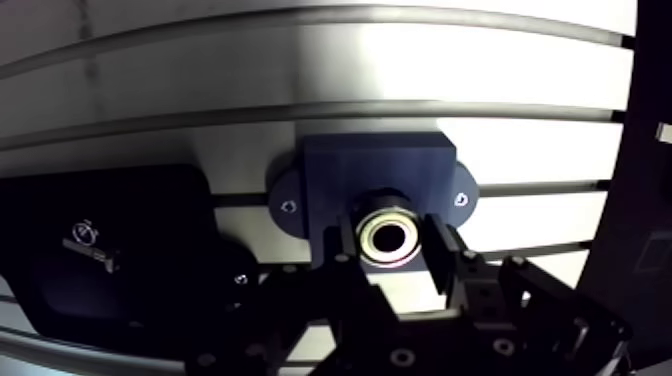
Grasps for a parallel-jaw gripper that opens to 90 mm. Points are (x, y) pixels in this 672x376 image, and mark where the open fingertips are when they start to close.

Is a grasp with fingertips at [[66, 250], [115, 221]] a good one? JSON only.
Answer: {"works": false, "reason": "slips"}

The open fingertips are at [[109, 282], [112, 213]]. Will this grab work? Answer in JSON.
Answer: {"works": true}

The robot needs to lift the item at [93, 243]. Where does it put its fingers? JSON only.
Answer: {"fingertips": [[60, 216], [136, 274]]}

